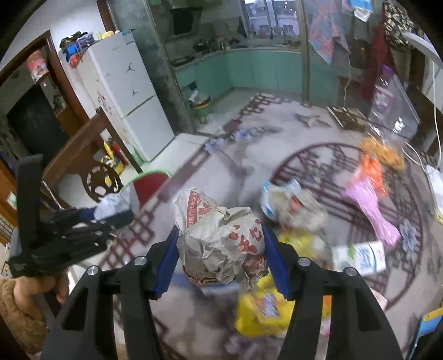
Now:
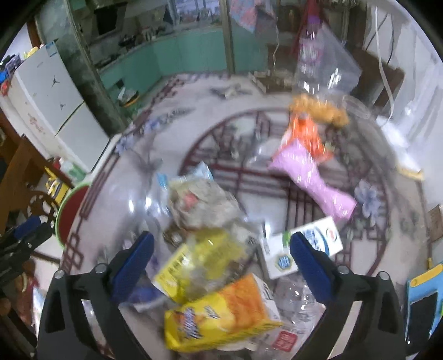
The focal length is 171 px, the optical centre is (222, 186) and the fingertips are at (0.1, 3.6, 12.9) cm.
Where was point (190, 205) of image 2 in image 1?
[294, 209]
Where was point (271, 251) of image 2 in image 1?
[339, 257]
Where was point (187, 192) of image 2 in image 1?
[294, 198]
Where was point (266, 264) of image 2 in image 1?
[334, 266]
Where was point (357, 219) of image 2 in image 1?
[397, 251]
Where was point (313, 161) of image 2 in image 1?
[375, 196]
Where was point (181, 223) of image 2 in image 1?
[284, 221]
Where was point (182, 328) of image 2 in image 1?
[259, 310]
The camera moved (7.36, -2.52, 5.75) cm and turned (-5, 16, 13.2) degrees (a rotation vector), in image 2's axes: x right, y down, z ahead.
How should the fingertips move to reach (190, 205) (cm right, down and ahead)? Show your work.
In image 1: (294, 209)
Lens distortion: too large to triangulate
Estimated depth ≈ 18.0 cm
Right of the camera = (x − centre x) × depth / focal length = (190 − 222) × 18.0 / 171 = -3.4 cm
Down from the camera = (y − centre y) × depth / focal length = (205 − 186) × 18.0 / 171 = 2.0 cm
Offset = (right, down, depth) − fingertips = (-3.4, 2.0, 18.0) − (0.1, 3.6, 12.9) = (-3.5, -1.6, 5.1) cm
Is that point where the fingertips would close? no
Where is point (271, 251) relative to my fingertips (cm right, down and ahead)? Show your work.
In image 1: (339, 257)
Lens distortion: too large to triangulate
Estimated depth ≈ 18.8 cm
Right of the camera ≈ 5.9 cm
Down from the camera ≈ 7.8 cm
Offset = (right, down, depth) − fingertips = (5.9, 7.8, 18.8) − (0.1, 3.6, 12.9) = (5.8, 4.2, 5.9) cm
Is that point where the fingertips would close? no
